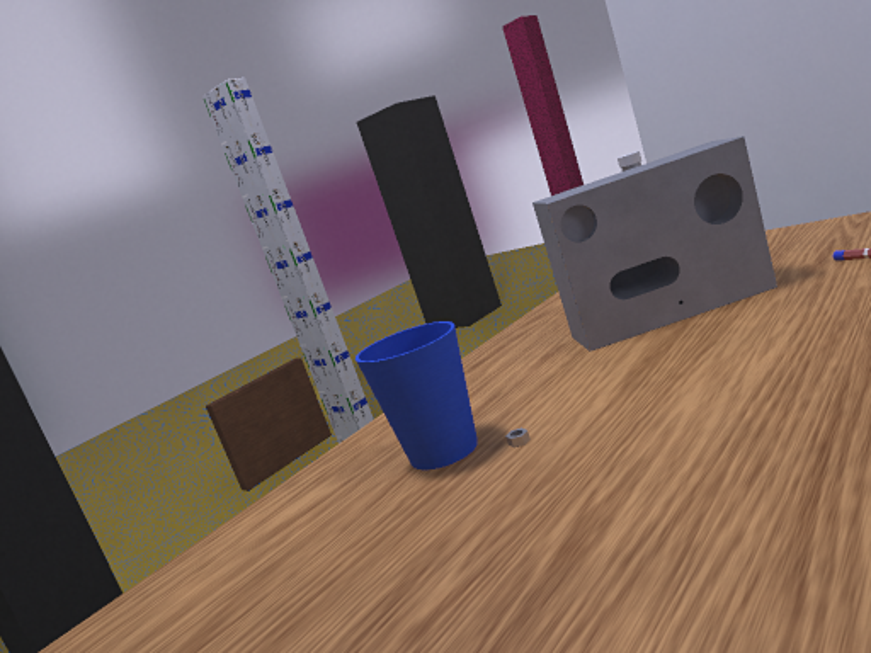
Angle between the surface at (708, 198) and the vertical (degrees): 0
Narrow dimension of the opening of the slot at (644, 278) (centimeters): 3.1
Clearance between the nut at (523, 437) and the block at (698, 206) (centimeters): 18.5
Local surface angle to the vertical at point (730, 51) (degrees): 0
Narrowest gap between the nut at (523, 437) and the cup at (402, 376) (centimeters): 3.0
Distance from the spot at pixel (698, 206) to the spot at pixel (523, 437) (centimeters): 34.3
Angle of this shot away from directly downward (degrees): 78
